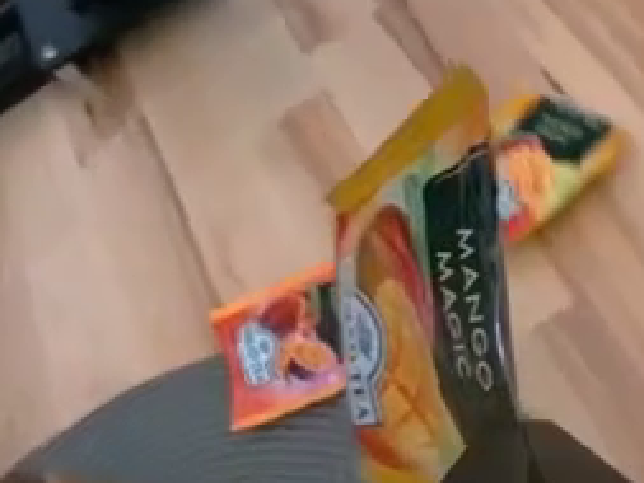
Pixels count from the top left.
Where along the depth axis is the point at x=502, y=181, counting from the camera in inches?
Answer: Approx. 13.8 inches.
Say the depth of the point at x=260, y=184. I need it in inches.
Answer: Approx. 16.6 inches.
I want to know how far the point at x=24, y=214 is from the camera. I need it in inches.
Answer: Approx. 19.0 inches.
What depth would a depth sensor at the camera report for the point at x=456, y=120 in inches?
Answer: Approx. 4.7 inches.
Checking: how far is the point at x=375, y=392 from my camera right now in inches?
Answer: Approx. 5.6 inches.
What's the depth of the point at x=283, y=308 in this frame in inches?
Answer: Approx. 14.6 inches.
